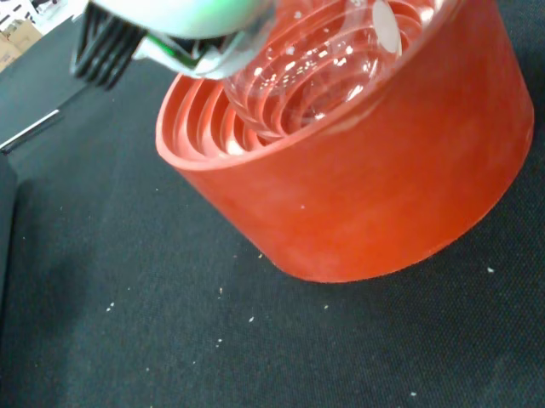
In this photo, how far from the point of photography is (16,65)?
0.663 meters

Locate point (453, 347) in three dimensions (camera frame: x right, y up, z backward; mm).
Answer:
(39, -31, -114)

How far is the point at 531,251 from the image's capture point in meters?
0.118

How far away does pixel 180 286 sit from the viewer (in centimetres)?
18.4

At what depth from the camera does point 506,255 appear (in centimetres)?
12.1

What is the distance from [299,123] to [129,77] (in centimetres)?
25.7

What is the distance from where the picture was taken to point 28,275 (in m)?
0.257

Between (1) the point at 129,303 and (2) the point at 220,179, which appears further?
(1) the point at 129,303

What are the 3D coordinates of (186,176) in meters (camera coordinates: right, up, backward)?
(-0.022, 0.007, -0.132)

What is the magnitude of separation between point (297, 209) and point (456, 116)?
0.131ft

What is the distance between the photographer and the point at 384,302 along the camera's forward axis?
0.132 m

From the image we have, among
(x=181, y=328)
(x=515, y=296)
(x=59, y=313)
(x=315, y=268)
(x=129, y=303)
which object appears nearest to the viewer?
(x=515, y=296)

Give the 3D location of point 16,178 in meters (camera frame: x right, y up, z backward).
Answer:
(-0.178, 0.019, -0.363)

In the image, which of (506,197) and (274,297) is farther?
(274,297)

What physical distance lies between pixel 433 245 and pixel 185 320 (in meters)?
0.085

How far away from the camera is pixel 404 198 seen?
11.7 cm

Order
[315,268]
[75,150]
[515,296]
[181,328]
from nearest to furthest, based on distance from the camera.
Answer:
1. [515,296]
2. [315,268]
3. [181,328]
4. [75,150]

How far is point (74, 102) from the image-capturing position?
40.7 centimetres

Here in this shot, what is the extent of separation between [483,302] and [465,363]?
0.015m

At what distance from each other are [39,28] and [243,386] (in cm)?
484.3

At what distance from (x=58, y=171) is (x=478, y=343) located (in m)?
0.285

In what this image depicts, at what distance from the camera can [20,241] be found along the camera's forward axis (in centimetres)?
29.1

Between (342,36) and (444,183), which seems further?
(342,36)
